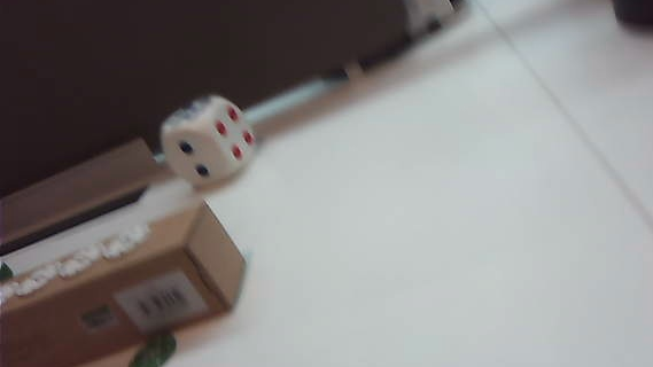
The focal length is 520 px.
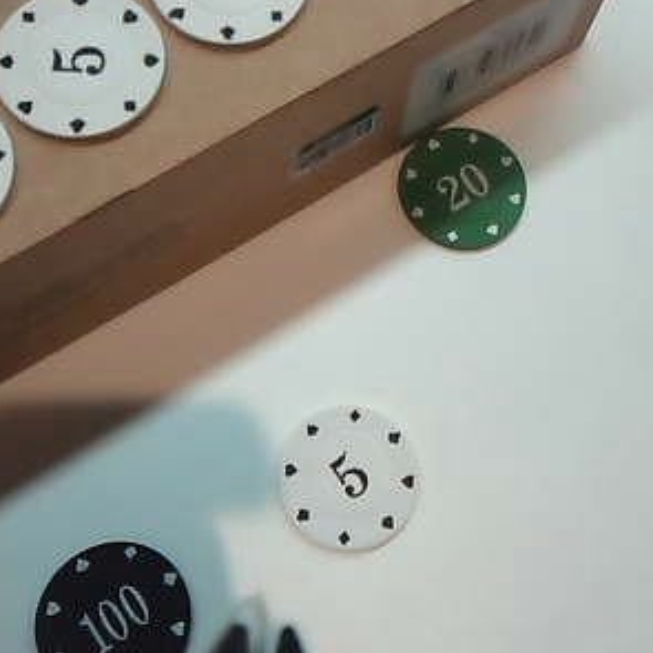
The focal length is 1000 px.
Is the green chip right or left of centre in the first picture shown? Left.
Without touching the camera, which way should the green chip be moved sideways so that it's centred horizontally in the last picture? Left.
